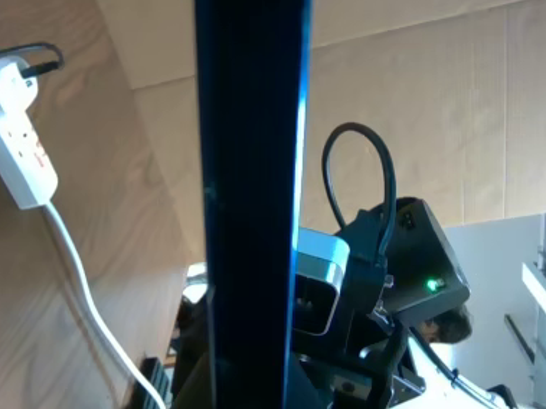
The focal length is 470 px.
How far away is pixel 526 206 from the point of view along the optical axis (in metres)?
0.963

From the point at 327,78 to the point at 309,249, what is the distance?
2.348 ft

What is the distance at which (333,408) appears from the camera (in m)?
0.224

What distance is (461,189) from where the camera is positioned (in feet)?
3.112

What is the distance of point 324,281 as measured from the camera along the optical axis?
17.6 cm

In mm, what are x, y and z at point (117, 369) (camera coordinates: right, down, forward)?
(-214, 227, 630)

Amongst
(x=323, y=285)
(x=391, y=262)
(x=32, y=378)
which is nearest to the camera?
(x=323, y=285)

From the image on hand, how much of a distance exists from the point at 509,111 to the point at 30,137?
787mm

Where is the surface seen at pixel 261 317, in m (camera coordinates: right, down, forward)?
(-0.002, 0.015, 0.061)

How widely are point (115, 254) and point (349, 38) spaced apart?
20.78 inches

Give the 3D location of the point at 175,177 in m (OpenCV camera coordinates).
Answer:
(-0.209, -0.056, 0.991)

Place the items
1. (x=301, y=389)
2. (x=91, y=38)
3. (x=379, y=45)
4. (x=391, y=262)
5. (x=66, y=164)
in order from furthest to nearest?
(x=379, y=45), (x=91, y=38), (x=66, y=164), (x=391, y=262), (x=301, y=389)

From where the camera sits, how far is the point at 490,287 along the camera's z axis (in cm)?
458.3

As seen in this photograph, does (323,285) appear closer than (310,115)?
Yes

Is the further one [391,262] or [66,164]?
[66,164]

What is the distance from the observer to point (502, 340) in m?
4.839

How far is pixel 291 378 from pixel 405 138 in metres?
0.871

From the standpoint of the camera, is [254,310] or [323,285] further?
[323,285]

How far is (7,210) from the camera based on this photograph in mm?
470

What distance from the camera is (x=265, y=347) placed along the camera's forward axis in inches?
2.47

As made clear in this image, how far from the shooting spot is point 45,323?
0.496 metres

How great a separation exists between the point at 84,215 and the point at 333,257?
1.726ft

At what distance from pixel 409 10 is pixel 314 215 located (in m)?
0.424
